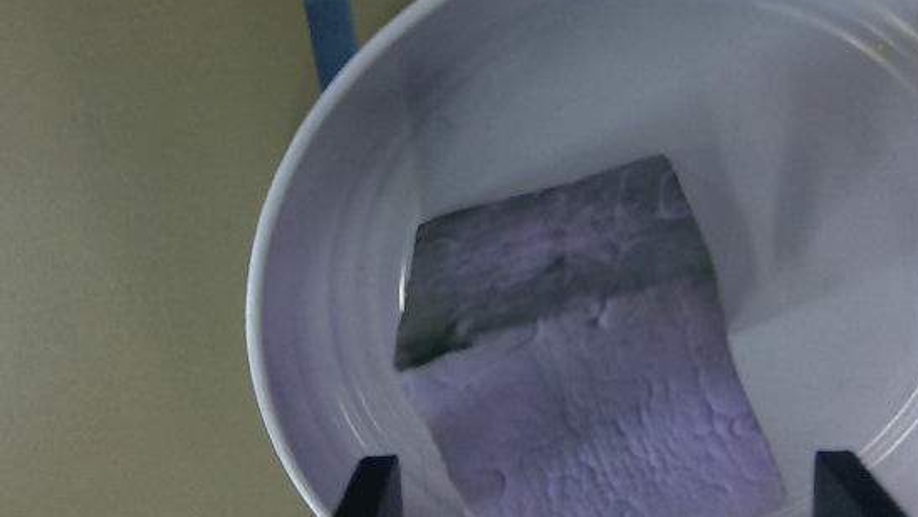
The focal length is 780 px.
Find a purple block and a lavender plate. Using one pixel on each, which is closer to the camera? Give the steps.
Purple block: pixel (588, 385), depth ≈ 13.9 cm
Lavender plate: pixel (839, 133), depth ≈ 18.6 cm
Comparison: 13.9 < 18.6
Closer: purple block
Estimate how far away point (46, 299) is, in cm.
19.6
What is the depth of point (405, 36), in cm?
15.0
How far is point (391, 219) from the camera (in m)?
0.18
